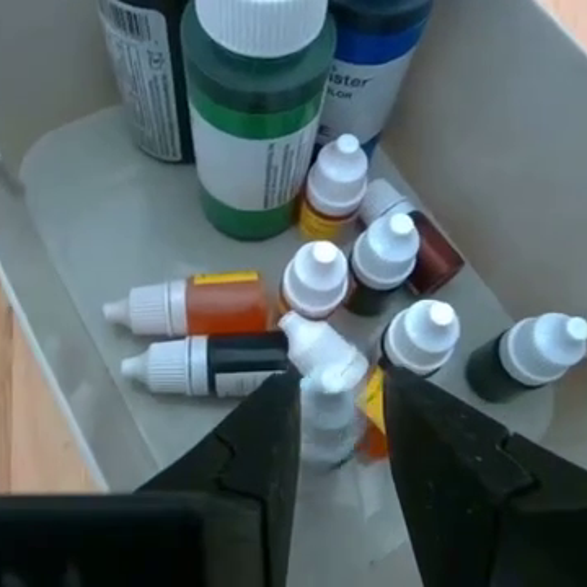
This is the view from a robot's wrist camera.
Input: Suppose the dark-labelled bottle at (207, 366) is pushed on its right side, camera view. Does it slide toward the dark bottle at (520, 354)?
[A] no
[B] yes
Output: A
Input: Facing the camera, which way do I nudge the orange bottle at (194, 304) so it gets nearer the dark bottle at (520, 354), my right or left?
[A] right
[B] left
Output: B
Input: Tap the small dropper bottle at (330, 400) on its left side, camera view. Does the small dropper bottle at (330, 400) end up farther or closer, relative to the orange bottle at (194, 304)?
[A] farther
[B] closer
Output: A
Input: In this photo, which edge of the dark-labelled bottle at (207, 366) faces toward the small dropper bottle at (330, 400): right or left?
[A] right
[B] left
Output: A
